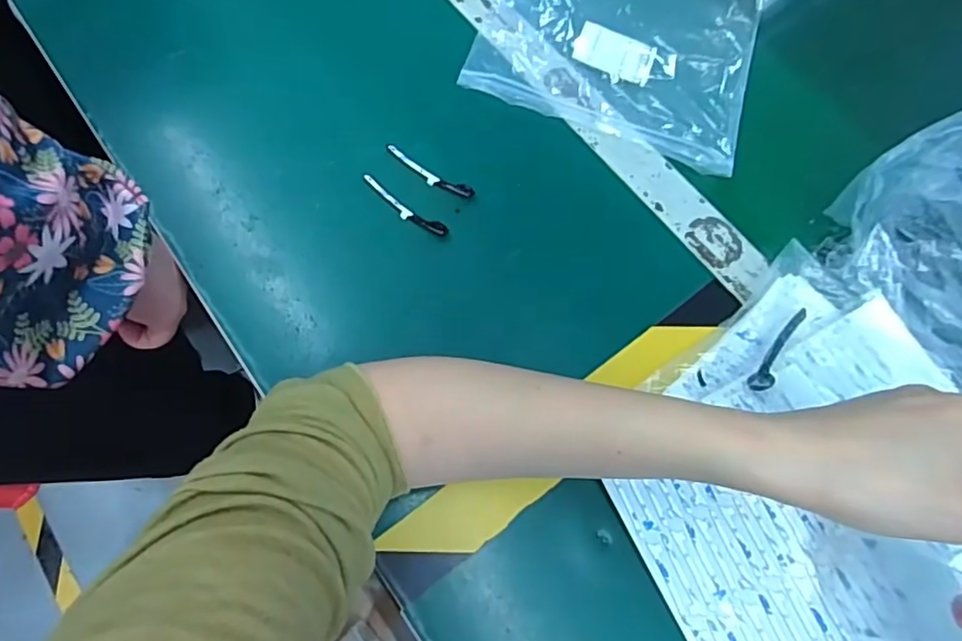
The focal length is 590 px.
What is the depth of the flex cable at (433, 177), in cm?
43.1
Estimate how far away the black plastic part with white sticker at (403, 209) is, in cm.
42.0
